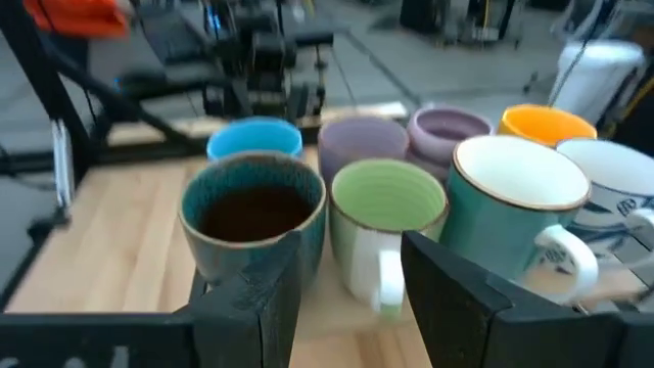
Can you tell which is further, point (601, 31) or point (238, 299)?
point (601, 31)

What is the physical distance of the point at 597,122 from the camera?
250.6 cm

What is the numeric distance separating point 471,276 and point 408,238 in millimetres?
29

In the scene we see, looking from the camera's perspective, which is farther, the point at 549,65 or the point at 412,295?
the point at 549,65

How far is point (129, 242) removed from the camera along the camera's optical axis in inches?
21.23

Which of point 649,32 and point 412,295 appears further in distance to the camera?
point 649,32

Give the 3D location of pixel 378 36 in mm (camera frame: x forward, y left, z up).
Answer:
(4617, -766, 2086)

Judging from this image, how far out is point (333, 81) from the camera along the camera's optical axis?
3.353 m

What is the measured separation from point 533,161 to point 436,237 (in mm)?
104

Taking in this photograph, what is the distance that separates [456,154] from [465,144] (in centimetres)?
2.0

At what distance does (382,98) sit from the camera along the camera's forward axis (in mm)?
3042

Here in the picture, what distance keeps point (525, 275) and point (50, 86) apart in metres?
0.775

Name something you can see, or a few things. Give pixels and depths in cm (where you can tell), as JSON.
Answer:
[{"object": "dark brown mug", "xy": [253, 214], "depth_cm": 28.8}, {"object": "green mug", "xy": [383, 221]}]

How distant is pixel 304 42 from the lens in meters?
1.078

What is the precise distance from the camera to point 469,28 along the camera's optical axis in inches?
164.58

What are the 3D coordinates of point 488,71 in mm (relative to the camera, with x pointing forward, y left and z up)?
(3628, -1822, 1261)

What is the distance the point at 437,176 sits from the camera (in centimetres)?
32.4

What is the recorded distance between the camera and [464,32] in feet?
13.753
